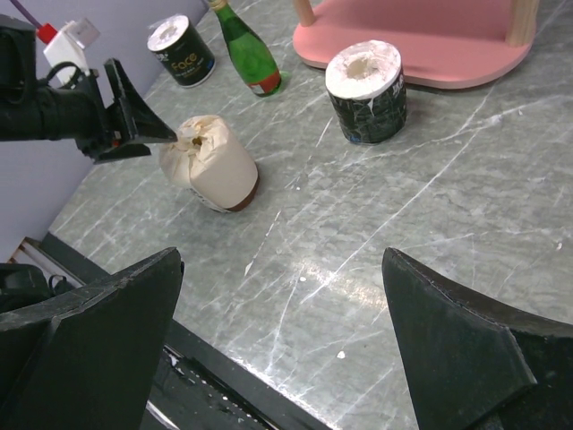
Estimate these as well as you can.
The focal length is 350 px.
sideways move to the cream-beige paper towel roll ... 11 cm to the left
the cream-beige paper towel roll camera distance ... 47 cm
